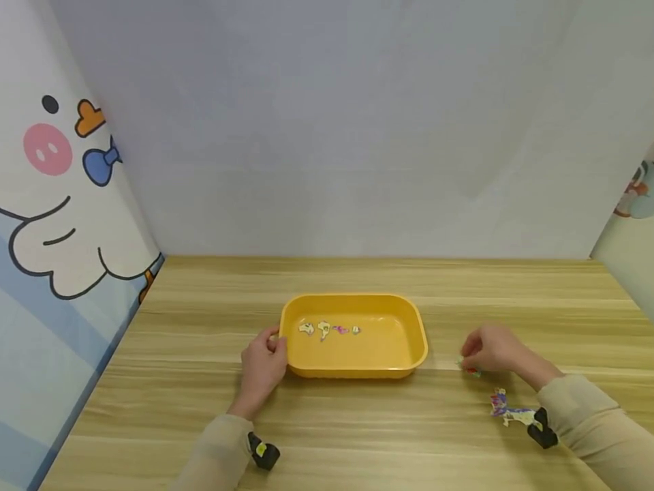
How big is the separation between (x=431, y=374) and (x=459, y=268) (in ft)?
0.927

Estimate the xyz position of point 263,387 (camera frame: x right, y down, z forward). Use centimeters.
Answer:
(-8.9, 22.1, 48.1)

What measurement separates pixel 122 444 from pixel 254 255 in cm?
46.5

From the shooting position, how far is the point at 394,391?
584 millimetres

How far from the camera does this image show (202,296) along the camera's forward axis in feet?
2.418

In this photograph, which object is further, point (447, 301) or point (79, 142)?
point (447, 301)

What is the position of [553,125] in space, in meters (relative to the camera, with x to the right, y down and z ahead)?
(0.413, -0.242, 0.656)

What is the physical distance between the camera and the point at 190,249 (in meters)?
0.827

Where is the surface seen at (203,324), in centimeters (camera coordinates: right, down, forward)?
(-25.0, 17.6, 68.9)

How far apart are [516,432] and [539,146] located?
549 millimetres

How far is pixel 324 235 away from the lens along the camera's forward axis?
784mm

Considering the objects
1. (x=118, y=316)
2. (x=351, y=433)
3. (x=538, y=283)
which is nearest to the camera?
(x=351, y=433)

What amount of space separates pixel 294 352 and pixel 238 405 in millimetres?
184

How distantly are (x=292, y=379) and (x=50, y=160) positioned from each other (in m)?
0.561

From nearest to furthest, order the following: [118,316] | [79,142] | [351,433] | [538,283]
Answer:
1. [351,433]
2. [79,142]
3. [118,316]
4. [538,283]

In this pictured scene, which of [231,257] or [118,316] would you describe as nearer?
[118,316]

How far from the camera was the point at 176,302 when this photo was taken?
0.726 meters

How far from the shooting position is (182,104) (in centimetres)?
67.6

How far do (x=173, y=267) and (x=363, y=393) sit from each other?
0.523 meters

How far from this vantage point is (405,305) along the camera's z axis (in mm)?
685

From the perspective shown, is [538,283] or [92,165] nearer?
[92,165]

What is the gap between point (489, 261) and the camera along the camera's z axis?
2.635ft

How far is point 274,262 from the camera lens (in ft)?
2.651
